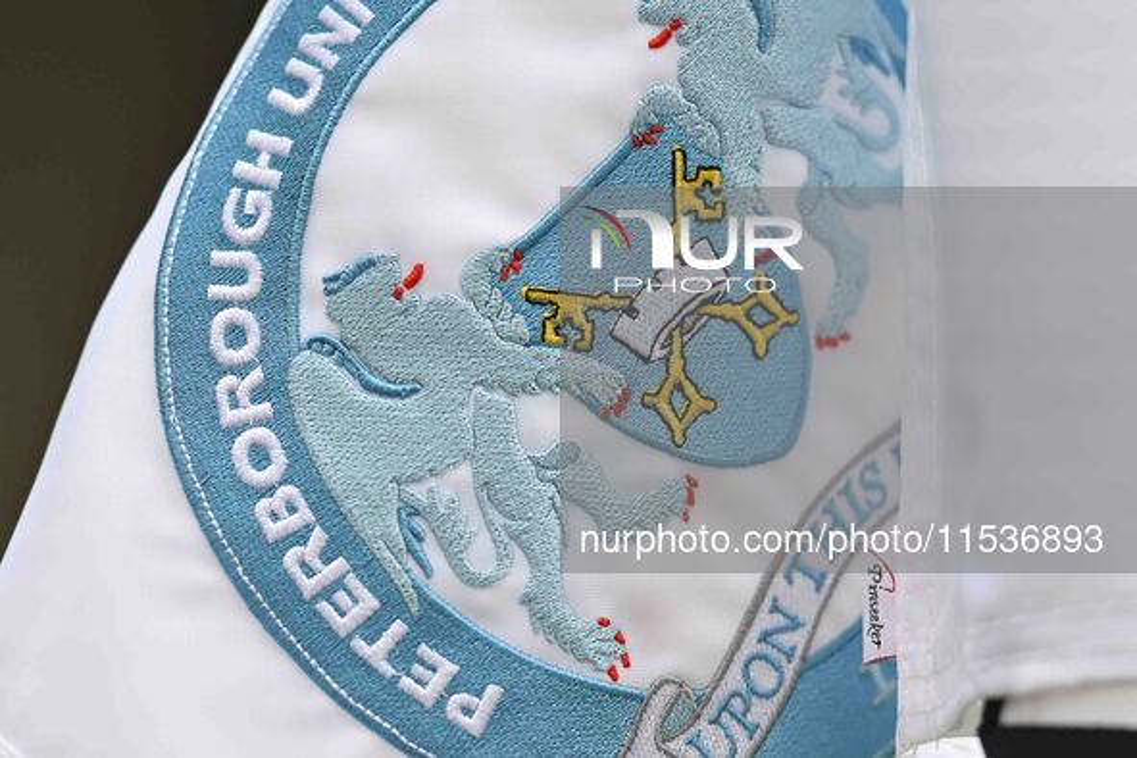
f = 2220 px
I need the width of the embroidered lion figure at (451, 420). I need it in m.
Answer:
About 0.07 m across.
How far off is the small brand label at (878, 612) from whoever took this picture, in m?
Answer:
0.59 m.
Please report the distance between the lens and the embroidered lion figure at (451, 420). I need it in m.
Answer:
That's 0.61 m.
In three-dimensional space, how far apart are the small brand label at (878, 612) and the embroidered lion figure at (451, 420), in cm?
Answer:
13 cm or so.
